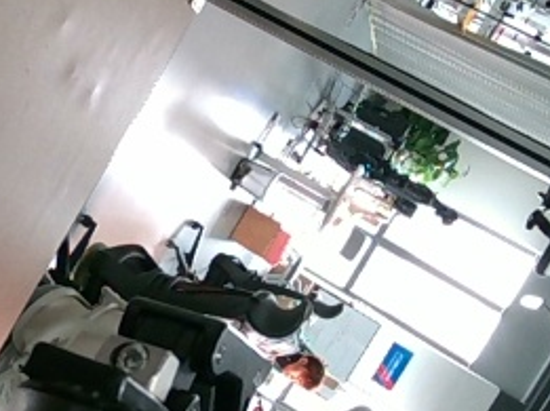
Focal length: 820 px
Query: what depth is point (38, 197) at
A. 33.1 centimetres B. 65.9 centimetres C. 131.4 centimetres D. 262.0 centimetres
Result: C. 131.4 centimetres
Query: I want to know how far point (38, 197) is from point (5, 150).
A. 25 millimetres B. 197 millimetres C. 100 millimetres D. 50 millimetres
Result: B. 197 millimetres
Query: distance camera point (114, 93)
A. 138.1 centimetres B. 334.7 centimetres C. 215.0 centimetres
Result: A. 138.1 centimetres
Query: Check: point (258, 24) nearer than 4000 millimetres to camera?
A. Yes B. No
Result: A. Yes
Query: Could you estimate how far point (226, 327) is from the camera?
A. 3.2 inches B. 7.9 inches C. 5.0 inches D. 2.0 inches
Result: B. 7.9 inches
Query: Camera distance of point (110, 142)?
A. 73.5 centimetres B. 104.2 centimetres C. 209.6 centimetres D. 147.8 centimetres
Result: D. 147.8 centimetres
